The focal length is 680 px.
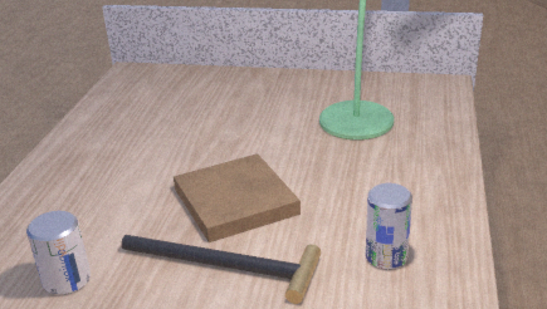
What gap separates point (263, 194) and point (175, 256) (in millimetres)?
199

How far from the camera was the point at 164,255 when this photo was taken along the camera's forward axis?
108.7 centimetres

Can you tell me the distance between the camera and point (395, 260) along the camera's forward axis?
3.399 ft

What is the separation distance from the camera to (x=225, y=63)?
1.754 m

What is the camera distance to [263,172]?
124.9 cm

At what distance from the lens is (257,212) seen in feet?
3.742

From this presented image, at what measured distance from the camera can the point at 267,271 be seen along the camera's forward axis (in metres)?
1.035

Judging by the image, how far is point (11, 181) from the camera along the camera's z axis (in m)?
1.319

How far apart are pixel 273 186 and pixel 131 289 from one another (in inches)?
12.40

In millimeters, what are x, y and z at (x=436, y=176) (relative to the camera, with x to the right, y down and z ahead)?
(304, 41, 1269)

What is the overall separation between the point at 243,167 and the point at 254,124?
0.226 metres

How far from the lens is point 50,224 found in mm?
1002

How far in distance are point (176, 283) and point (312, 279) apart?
0.684 feet

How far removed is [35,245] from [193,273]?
237 millimetres

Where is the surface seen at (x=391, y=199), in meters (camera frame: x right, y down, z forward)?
(0.173, 0.065, 0.999)

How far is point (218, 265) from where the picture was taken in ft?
3.485

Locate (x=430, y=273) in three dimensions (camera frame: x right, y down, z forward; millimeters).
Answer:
(240, 182, 1037)
